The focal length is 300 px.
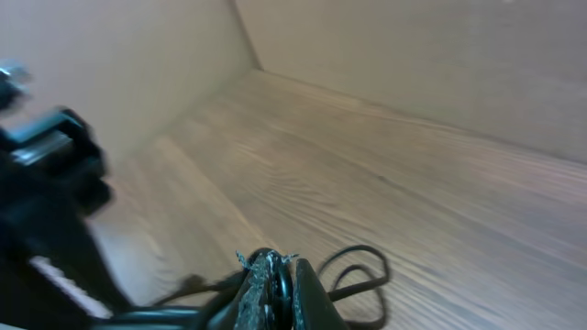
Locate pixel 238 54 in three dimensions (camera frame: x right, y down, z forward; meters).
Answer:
(-0.179, -0.368, 1.004)

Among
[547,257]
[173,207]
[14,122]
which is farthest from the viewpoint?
[14,122]

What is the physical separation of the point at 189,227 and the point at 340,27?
0.512m

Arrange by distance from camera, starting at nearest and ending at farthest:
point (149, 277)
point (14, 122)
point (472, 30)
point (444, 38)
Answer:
1. point (472, 30)
2. point (444, 38)
3. point (149, 277)
4. point (14, 122)

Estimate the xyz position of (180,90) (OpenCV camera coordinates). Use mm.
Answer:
(-351, -232, 941)

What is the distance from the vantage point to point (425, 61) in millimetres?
506

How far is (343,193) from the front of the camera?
52.2cm

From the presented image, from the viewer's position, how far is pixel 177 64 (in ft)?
2.969

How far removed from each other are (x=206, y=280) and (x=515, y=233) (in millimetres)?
458

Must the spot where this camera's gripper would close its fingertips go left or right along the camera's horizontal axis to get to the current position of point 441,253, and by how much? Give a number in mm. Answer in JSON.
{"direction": "right", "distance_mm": 200}

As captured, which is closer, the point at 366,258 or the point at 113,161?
the point at 366,258

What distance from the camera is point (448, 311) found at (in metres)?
0.346

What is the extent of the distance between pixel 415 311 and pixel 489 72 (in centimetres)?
35.1

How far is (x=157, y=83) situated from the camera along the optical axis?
35.10 inches

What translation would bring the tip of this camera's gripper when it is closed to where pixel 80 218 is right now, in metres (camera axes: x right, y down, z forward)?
(-0.086, -0.012, 0.026)

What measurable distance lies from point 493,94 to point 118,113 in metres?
0.906

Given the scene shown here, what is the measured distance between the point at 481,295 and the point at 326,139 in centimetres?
39.0

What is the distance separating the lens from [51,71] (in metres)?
0.732

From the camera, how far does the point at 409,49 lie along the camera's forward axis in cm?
51.4

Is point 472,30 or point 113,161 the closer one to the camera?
point 472,30

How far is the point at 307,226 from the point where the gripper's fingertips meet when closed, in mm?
412

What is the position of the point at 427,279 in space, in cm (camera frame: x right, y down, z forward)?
(17.5, 14.8, 37.8)

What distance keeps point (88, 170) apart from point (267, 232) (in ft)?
1.284

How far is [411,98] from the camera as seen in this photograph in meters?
0.578

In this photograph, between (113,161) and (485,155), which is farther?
(113,161)

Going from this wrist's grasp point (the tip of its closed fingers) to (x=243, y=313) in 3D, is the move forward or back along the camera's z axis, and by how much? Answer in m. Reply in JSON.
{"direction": "back", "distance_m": 0.034}

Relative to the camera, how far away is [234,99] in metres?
0.938
